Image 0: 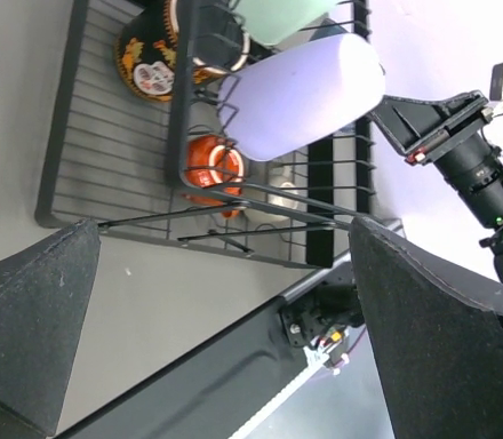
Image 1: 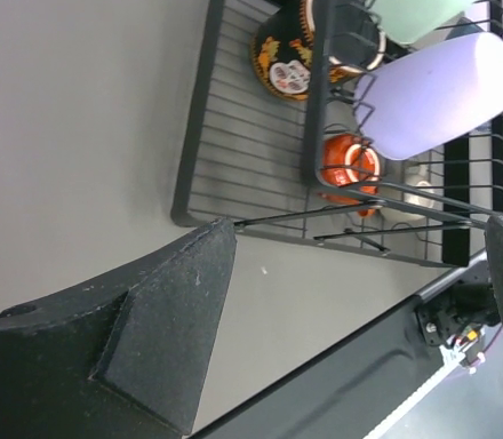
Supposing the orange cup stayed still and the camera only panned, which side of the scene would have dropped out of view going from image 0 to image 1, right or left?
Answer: Right
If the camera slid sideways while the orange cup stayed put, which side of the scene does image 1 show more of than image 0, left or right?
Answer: Left
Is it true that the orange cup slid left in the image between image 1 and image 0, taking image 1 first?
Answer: Yes
